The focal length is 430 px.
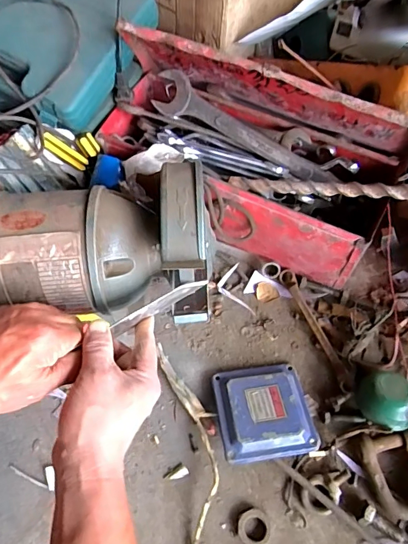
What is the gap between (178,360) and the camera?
572 mm

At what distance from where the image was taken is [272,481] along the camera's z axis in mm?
506

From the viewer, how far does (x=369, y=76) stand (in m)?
0.53

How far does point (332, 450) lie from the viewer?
1.700 feet

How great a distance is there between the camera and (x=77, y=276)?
1.382ft

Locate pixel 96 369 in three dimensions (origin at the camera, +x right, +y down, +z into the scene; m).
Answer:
(-0.086, 0.078, 0.346)

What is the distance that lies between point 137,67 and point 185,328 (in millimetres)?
392

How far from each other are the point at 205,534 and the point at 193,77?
587 mm

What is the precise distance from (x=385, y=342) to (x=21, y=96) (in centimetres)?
57.3

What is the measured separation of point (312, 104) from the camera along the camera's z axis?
52.7 cm

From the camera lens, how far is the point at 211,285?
61.5 cm

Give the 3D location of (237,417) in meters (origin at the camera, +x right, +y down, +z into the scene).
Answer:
(0.039, 0.170, 0.507)

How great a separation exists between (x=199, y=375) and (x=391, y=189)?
335mm

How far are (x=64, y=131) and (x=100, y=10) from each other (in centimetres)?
16.2

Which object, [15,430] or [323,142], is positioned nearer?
[15,430]

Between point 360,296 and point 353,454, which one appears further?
point 360,296

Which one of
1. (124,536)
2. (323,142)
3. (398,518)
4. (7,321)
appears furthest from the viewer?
(323,142)

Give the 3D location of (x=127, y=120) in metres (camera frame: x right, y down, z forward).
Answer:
(-0.113, -0.223, 0.639)

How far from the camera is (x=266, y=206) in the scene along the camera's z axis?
0.54 m

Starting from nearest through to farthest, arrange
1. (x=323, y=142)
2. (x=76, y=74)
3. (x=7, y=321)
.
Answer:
(x=7, y=321) < (x=76, y=74) < (x=323, y=142)

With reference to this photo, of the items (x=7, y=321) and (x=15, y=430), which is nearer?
(x=7, y=321)

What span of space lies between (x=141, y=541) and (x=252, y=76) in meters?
0.55

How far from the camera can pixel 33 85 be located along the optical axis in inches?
22.05
